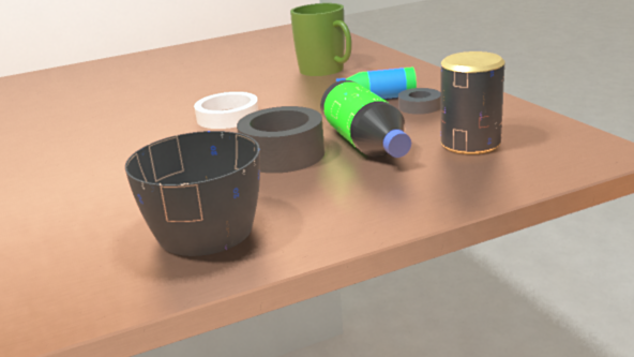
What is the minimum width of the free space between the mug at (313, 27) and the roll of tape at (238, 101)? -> 170 millimetres.
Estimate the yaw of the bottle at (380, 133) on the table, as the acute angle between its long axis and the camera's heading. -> 18 deg.
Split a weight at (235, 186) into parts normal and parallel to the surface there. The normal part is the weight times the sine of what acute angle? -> 5 deg.
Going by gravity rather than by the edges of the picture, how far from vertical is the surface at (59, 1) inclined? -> 0 deg.
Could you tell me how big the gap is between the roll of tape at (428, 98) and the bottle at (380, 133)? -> 63 millimetres.
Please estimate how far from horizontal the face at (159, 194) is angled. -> 86 deg.
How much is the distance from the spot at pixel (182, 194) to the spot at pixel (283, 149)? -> 221 millimetres.
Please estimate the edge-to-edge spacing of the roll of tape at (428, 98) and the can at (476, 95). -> 89 millimetres.
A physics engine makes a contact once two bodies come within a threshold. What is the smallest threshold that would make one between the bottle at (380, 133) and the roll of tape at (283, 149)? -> 20 millimetres.
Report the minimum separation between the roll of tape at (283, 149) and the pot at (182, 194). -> 83 millimetres.
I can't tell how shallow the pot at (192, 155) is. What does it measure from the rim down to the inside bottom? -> 78 millimetres.
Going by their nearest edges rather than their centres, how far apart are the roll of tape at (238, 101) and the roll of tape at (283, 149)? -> 84 millimetres.
